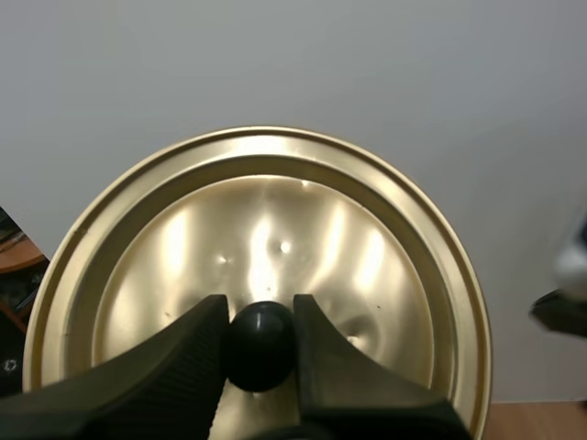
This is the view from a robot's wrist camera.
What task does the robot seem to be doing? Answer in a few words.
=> Gripping a lid by its knob
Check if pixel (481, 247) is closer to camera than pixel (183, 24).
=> nope
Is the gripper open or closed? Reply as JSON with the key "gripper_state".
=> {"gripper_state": "closed"}
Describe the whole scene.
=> Two dark gripper fingers are on either side of a round black knob at the middle of a shiny, gold-coloured round object that looks like a pot lid. Behind it is a plain pale grey surface, with a strip of brown at the lower right and some dark and brown items at the left edge. A blurry dark and whitish shape comes into view at the right edge.
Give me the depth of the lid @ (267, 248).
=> about 15.0 cm
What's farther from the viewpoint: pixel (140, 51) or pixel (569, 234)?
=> pixel (569, 234)
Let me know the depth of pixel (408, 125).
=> about 30.1 cm
